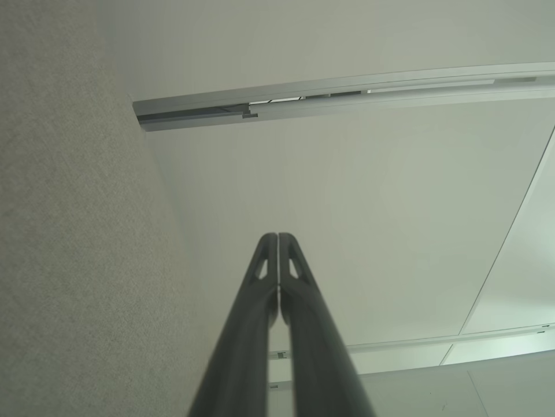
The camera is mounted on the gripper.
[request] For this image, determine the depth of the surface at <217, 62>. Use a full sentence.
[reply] The camera sees the surface at <217, 62> at a depth of 22.8 inches.
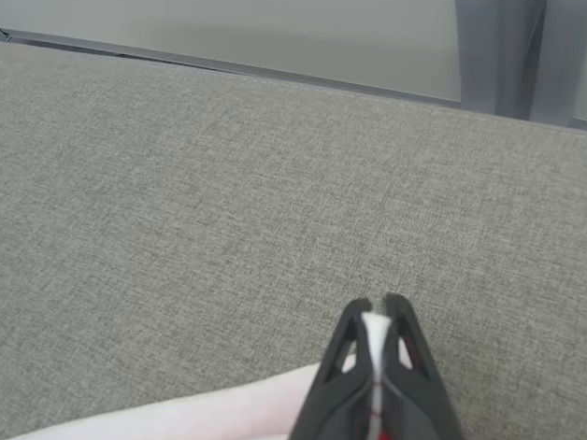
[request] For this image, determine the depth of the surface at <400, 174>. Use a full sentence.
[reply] The camera sees the surface at <400, 174> at a depth of 6.9 inches.
